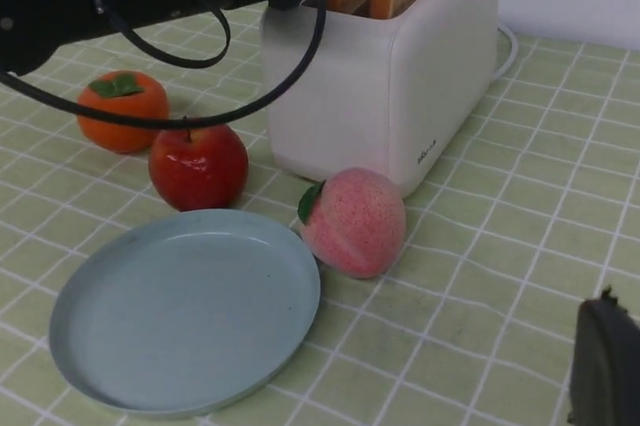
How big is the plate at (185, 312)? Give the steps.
Real size ≈ 18.4 cm
Opposite edges: (59, 369), (314, 259)
Apparent size = √((314 - 59)² + (369 - 259)²) = 278 px
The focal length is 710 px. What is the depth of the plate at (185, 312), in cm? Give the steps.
Depth = focal length × real size / apparent size = 710 × 18.4 / 278 = 47.0 cm
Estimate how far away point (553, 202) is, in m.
0.583
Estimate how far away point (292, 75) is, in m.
0.485
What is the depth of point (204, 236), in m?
0.564
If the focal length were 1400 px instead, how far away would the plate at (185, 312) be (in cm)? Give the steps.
Depth = focal length × real size / apparent size = 1400 × 18.4 / 278 = 92.7 cm
